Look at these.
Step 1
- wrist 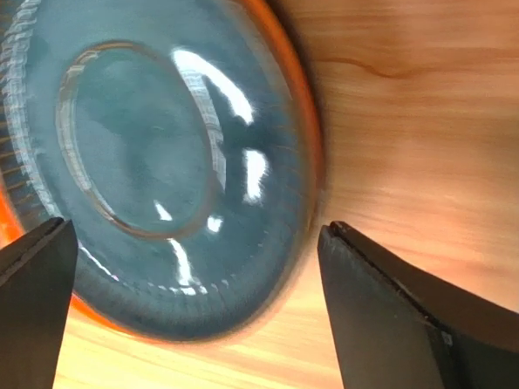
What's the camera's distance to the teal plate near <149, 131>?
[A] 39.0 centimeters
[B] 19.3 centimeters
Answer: B
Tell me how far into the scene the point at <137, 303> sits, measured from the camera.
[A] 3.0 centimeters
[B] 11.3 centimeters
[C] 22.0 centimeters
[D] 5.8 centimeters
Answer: C
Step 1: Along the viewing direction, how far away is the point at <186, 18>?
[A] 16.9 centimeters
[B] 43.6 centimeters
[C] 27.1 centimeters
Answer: A
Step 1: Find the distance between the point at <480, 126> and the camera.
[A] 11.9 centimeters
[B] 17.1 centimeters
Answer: B
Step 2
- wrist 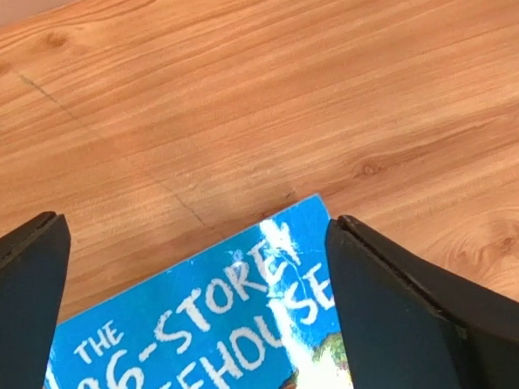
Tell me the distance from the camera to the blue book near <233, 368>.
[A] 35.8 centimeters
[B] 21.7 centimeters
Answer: B
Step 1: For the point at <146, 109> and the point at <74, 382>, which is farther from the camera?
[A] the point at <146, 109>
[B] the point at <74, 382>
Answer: B
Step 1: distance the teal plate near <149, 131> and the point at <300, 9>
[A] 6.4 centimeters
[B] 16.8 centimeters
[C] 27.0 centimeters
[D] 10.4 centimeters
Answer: A
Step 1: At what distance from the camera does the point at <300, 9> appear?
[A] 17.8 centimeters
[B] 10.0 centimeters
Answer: A
